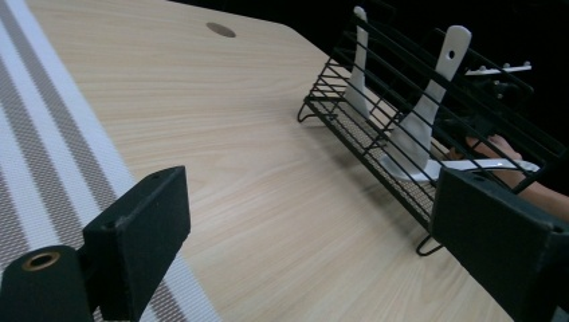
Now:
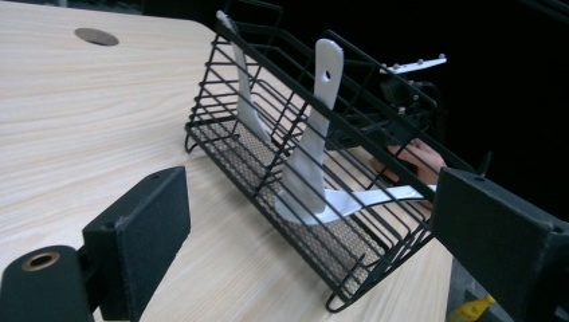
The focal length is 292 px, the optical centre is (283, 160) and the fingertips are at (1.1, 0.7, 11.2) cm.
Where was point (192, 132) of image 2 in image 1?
[311, 104]
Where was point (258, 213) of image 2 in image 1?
[360, 173]
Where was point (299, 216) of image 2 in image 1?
[407, 171]
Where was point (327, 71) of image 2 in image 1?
[451, 51]
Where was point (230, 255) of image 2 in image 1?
[339, 199]
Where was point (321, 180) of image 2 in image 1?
[428, 140]
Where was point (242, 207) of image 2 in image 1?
[345, 167]
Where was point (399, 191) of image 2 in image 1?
[486, 162]
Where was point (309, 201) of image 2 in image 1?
[417, 158]
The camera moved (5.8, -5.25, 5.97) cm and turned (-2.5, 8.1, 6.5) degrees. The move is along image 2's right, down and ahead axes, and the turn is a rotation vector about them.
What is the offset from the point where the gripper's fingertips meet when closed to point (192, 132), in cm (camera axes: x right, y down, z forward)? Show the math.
In image 1: (311, 104)
Lens distortion: small
Without the rotation = (311, 104) rotated by (2.5, -8.1, -6.5) degrees = (262, 90)
Parallax in x = 262 − 192 = 70 px
Pixels from centre = 262 − 283 = -21 px
Depth = (focal length × move right − pixels from centre × move ahead) / parallax = (292 × 5.8 − (-21) × 5.97) / 70 = (1693.6 − (-125.37)) / 70 = 1818.97 / 70 = 26.0 cm
Right of the camera = (x − centre x) × depth / focal length = (192 − 283) × 26.0 / 292 = -8.1 cm
Down from the camera = (y − centre y) × depth / focal length = (132 − 160) × 26.0 / 292 = -2.5 cm
From the fingertips = (right, down, depth) − fingertips = (-8.1, -2.5, 26.0) − (1.1, 0.7, 11.2) = (-9.2, -3.2, 14.8) cm
Between the fingers? no
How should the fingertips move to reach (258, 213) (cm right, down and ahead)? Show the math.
In image 1: (360, 173)
Lens distortion: small
Without the rotation = (360, 173) rotated by (2.5, -8.1, -6.5) degrees = (317, 154)
Parallax in x = 317 − 258 = 59 px
Pixels from centre = 317 − 283 = 34 px
Depth = (focal length × move right − pixels from centre × move ahead) / parallax = (292 × 5.8 − 34 × 5.97) / 59 = (1693.6 − 202.98) / 59 = 1490.62 / 59 = 25.3 cm
Right of the camera = (x − centre x) × depth / focal length = (258 − 283) × 25.3 / 292 = -2.2 cm
Down from the camera = (y − centre y) × depth / focal length = (213 − 160) × 25.3 / 292 = 4.6 cm
From the fingertips = (right, down, depth) − fingertips = (-2.2, 4.6, 25.3) − (1.1, 0.7, 11.2) = (-3.3, 3.9, 14.1) cm
Between the fingers? no
